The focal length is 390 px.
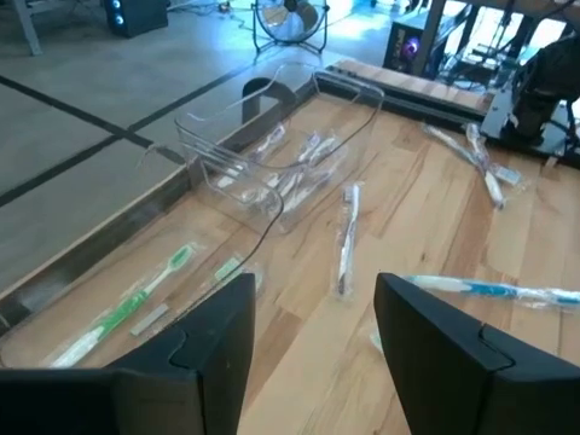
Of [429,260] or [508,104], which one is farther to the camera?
[508,104]

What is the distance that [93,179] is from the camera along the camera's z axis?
195.1cm

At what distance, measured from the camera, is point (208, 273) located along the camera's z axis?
16.21 inches

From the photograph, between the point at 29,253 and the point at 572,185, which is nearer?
the point at 29,253

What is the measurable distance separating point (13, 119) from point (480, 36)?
3225 mm

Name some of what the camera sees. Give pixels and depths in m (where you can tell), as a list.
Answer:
- black cable (262,238)
- green toothbrush (125,311): 0.368 m
- table (313,344): 0.361 m

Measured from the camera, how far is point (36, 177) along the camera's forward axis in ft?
6.36

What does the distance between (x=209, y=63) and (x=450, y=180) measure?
9.764 feet

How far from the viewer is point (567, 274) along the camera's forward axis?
44.7cm

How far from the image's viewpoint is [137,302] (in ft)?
1.23

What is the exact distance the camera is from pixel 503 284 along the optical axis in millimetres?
427

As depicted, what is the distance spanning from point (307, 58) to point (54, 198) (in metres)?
2.31

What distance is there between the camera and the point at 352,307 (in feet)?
1.30

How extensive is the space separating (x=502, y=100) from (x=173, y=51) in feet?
10.48

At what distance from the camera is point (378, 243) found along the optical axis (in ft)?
1.53

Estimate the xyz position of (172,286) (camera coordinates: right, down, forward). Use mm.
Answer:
(-119, 70, 394)

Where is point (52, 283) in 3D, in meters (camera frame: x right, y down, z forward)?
(-0.237, 0.066, 0.384)

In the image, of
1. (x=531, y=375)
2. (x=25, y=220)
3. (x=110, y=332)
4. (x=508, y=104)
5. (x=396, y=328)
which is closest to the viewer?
(x=531, y=375)
